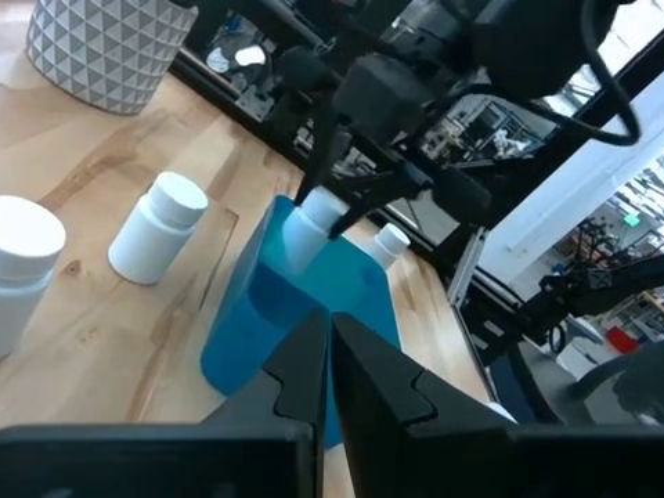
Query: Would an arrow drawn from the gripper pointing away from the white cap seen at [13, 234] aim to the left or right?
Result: right
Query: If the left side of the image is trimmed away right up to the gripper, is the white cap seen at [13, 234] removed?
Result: yes
